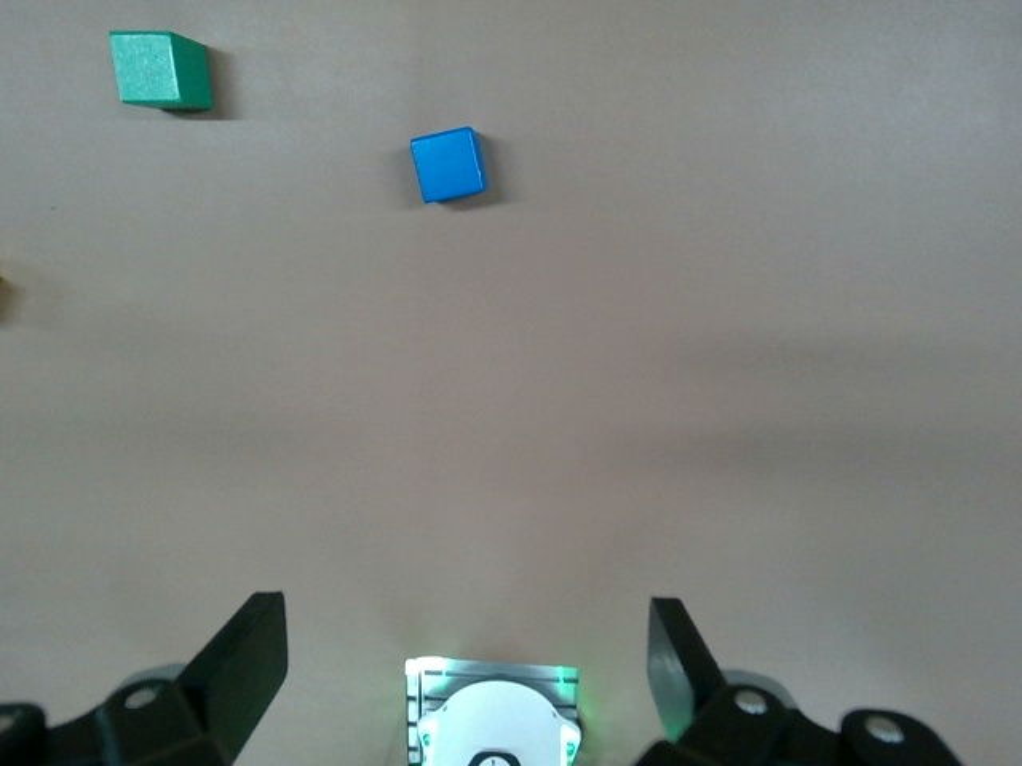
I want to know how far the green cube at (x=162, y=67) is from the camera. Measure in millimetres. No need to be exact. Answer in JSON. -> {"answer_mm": 465}
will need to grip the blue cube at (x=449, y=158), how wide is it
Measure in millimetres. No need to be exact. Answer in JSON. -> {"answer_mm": 51}
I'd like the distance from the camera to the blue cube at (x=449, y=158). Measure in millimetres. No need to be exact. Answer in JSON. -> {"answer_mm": 478}
